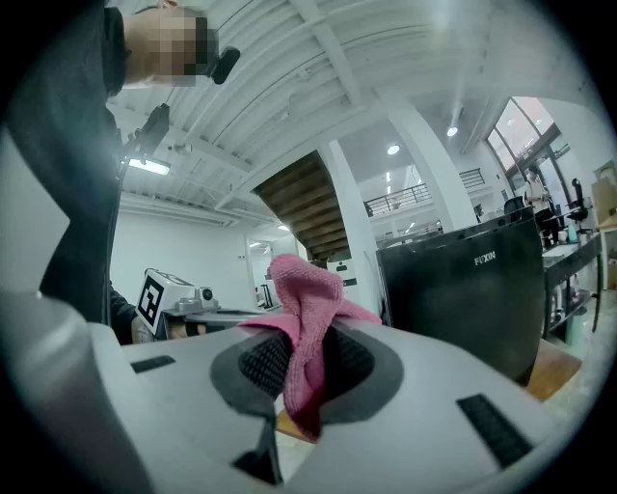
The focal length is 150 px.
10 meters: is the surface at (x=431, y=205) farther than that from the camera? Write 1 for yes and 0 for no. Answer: 0
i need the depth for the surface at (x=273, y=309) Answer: 4.17 meters
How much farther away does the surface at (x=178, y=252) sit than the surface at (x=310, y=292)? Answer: 2.15 meters
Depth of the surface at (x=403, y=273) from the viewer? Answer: 0.26 meters
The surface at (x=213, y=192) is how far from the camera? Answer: 2.45 meters
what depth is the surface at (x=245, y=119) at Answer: 1.33 meters
